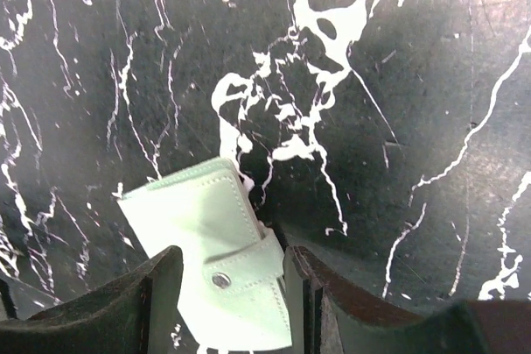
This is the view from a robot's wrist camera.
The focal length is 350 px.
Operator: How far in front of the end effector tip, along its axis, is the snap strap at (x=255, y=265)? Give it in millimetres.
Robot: Looks like 7 mm.
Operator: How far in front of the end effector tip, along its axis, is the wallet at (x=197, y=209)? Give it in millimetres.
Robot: Looks like 26 mm.
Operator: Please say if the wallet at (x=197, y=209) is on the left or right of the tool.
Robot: Looks like left.
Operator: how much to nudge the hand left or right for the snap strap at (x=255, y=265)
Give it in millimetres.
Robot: About 10 mm right.
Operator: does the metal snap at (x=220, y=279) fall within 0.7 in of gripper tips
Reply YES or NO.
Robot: NO.
